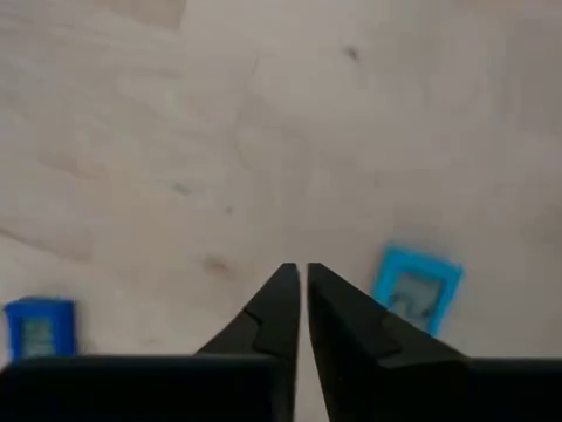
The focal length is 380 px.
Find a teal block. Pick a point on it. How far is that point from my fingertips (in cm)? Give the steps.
Where the fingertips would meet: at (302, 278), depth ≈ 10.9 cm
Teal block: at (416, 288), depth ≈ 18.2 cm
Ahead = object depth - fingertip depth = 18.2 - 10.9 = 7.3 cm
Right of the fingertips ≈ 6.2 cm
Down from the fingertips ≈ 1.8 cm
Distance = sqrt(ahead^2 + right^2 + down^2) = sqrt(7.3^2 + 6.2^2 + 1.8^2) = 9.7 cm
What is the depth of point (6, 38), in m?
0.226
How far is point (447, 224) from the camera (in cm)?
18.9
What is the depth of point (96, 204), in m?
0.225
